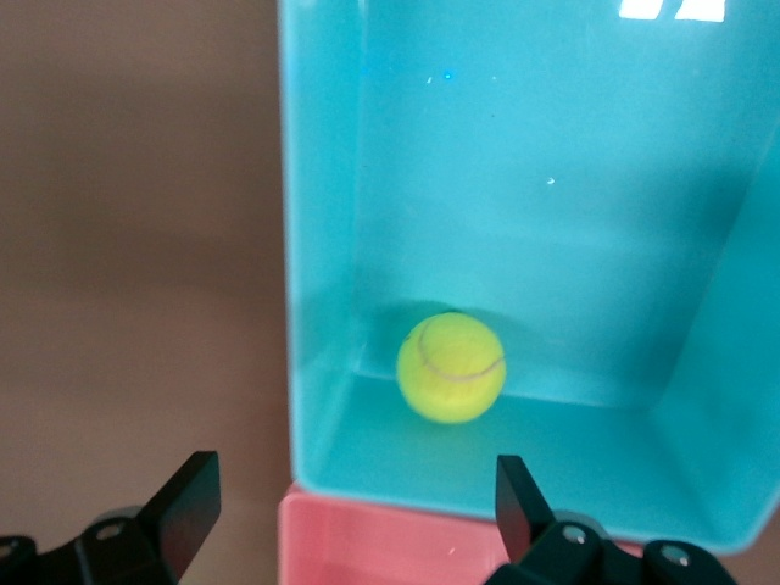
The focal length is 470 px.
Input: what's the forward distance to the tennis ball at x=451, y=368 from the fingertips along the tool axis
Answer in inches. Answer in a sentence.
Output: Along the tool axis, the tennis ball at x=451, y=368 sits beyond the tool tip by 4.9 in.
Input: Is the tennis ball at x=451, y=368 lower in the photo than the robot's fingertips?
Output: No.
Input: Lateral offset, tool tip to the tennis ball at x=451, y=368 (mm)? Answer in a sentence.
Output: In the left-right direction, the tennis ball at x=451, y=368 is displaced from the claw by 47 mm to the right.
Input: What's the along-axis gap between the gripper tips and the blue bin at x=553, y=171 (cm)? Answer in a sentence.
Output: The blue bin at x=553, y=171 lies ahead of the gripper tips, along the gripper axis, by 10.2 cm.
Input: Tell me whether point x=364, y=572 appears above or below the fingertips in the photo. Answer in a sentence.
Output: In the photo, point x=364, y=572 is below the fingertips.
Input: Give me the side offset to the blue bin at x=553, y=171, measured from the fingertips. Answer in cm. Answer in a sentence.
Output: The off-center distance of the blue bin at x=553, y=171 from the gripper centerline is 9.8 cm to the right.
